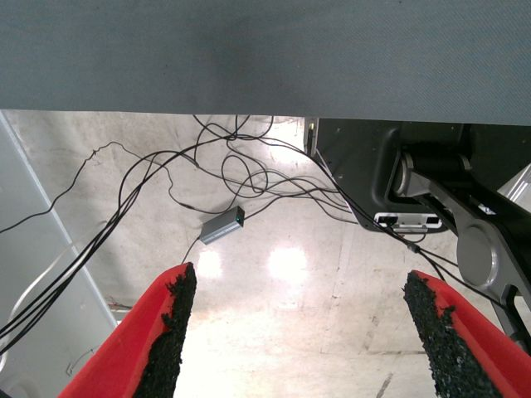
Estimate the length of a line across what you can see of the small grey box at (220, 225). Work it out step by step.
Real size ≈ 22.1 cm
Endpoints: (199, 236), (244, 214)
Size in the image = √((244 - 199)² + (236 - 214)²) = 50 px
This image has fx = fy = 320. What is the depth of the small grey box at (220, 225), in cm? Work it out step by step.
Depth = focal length × real size / size in the image = 320 × 22.1 / 50 = 141.4 cm
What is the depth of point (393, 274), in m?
1.688
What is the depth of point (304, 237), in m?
1.529
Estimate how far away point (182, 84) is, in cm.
18.7
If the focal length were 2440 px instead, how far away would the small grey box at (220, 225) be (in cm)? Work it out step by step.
Depth = focal length × real size / size in the image = 2440 × 22.1 / 50 = 1078.5 cm
